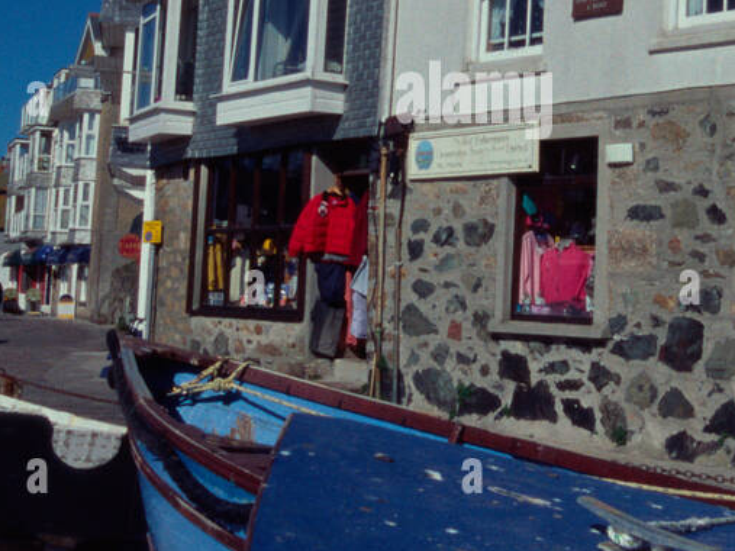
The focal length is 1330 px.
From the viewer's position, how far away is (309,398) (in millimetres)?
10191

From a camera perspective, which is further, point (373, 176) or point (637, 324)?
point (373, 176)

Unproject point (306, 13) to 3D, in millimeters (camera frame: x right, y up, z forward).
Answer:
(-871, 3776, 18998)

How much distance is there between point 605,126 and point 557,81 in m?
1.00

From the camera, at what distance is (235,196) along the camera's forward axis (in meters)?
21.3

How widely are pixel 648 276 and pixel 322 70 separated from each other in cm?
675

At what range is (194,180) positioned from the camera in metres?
22.3

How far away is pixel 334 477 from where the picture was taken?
19.0 ft

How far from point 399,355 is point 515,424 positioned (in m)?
2.30

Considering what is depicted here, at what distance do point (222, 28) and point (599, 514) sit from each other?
16877mm

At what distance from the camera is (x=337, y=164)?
62.2 feet

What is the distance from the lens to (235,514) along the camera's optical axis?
268 inches

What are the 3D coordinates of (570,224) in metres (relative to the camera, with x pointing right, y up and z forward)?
(2.27, 0.58, 14.67)

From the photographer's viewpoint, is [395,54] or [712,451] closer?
[712,451]

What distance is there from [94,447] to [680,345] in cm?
622

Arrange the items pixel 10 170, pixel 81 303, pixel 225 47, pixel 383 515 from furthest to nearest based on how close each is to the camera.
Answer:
pixel 10 170
pixel 81 303
pixel 225 47
pixel 383 515

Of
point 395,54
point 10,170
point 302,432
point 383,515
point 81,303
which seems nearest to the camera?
point 383,515

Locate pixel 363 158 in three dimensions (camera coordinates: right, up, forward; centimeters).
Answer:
(-5, 163, 1846)

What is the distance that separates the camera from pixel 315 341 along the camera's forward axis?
18.3 meters

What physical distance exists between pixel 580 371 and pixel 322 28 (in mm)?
6790

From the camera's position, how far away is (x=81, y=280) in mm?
59049

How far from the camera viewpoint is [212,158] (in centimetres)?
2188

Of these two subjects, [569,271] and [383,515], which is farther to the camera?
[569,271]
